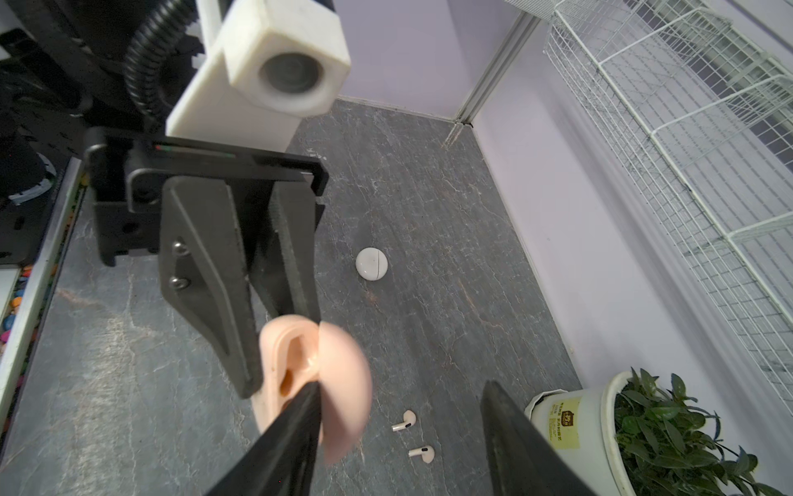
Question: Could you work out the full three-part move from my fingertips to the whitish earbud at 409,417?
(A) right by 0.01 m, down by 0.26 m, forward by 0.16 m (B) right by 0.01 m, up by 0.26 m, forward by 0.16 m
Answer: A

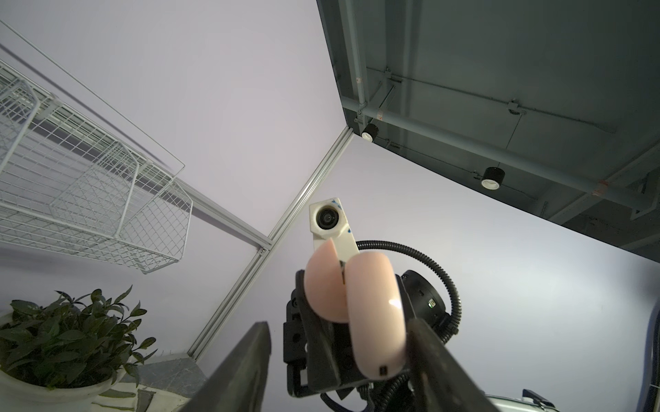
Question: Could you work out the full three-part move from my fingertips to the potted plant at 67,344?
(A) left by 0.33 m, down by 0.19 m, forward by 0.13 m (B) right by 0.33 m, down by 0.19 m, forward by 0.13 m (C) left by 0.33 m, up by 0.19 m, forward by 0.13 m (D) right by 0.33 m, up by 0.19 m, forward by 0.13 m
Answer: A

